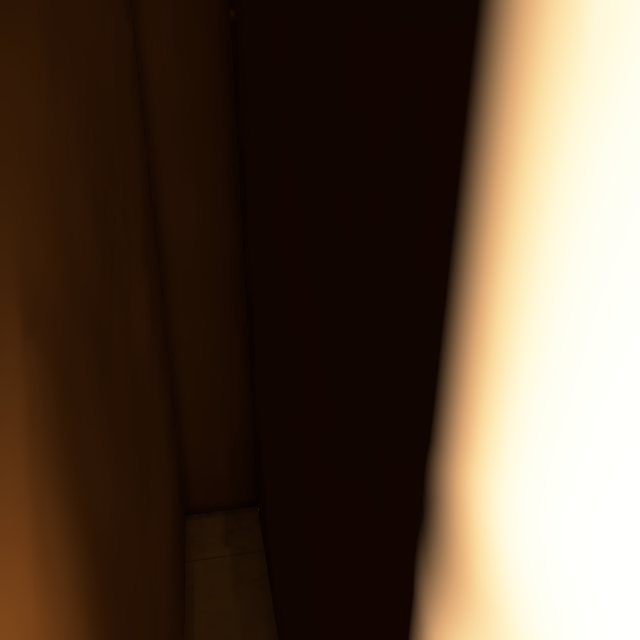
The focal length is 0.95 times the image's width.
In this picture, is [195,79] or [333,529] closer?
[333,529]

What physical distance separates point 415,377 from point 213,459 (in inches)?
62.40

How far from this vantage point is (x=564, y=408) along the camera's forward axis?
0.180 m

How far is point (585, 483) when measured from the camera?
0.564ft

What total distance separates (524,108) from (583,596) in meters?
0.146

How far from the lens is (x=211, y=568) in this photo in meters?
1.647

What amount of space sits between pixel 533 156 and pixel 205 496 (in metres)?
1.805

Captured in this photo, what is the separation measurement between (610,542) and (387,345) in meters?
0.202

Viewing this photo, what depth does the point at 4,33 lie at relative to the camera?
410 mm

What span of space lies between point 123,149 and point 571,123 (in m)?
0.971

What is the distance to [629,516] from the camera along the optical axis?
6.08 inches

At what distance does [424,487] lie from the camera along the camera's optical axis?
0.310 meters

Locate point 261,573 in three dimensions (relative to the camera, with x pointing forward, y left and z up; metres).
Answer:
(1.629, 0.155, -0.673)

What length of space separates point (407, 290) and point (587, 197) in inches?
6.08

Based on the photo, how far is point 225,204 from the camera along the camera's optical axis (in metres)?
1.555

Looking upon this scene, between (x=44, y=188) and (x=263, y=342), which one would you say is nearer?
(x=44, y=188)

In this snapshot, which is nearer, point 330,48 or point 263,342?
point 330,48

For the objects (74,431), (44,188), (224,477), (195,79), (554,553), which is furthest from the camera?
(224,477)

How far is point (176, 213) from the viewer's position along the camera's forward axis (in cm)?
154.0

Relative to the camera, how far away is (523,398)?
0.666 ft

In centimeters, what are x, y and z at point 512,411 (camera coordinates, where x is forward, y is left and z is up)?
(21.1, -6.6, -3.2)

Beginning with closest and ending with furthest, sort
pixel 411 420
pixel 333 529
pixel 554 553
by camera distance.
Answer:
pixel 554 553
pixel 411 420
pixel 333 529

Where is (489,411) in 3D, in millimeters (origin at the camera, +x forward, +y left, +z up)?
(229, -63, -34)
